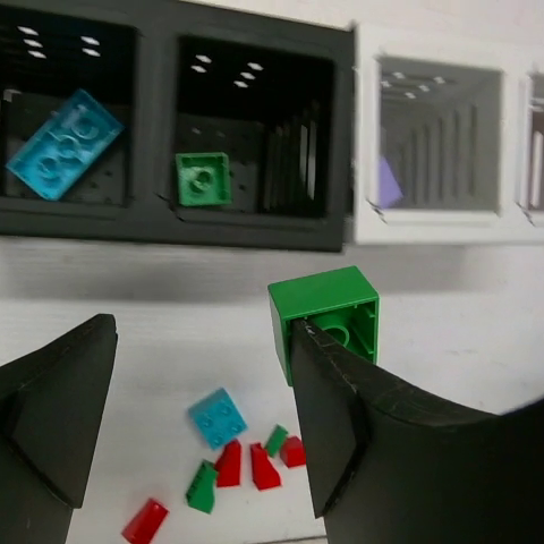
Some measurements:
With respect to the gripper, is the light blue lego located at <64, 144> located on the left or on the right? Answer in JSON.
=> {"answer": "left"}
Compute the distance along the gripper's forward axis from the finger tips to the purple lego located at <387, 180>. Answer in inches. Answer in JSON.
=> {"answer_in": 6.2}
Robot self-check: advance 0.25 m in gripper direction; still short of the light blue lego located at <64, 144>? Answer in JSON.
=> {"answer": false}
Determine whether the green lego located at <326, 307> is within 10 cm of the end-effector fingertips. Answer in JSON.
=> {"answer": true}
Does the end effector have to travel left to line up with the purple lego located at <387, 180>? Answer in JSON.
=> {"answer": false}
